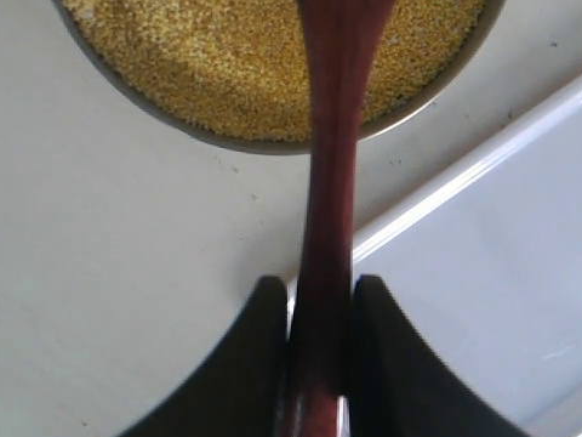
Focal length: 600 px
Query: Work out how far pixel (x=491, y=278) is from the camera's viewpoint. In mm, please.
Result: 320 mm
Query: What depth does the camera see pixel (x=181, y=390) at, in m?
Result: 0.081 m
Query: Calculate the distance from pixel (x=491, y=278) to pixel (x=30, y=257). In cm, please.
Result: 22.7 cm
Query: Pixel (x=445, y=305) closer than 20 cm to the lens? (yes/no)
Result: no
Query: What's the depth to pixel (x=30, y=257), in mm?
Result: 273 mm
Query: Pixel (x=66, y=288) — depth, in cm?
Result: 28.2 cm
